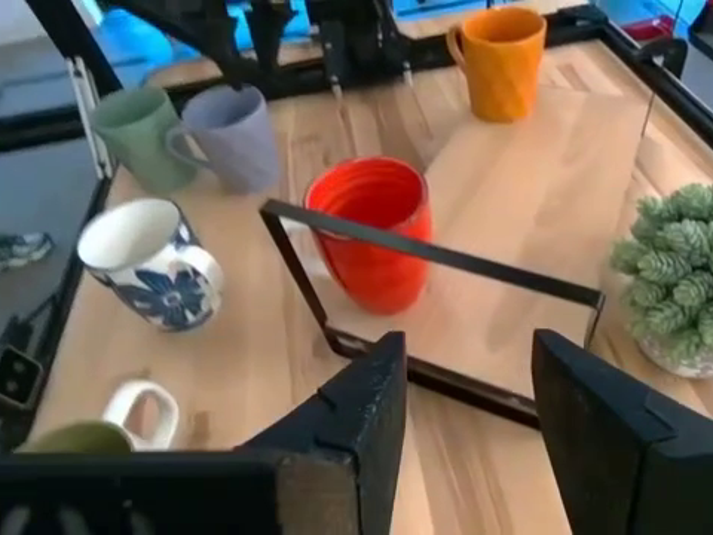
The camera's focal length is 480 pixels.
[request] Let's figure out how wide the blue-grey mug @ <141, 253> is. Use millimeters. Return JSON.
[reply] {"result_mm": 74}
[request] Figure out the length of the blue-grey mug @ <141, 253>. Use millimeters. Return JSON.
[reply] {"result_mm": 122}
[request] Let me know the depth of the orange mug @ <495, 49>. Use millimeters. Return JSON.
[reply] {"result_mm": 477}
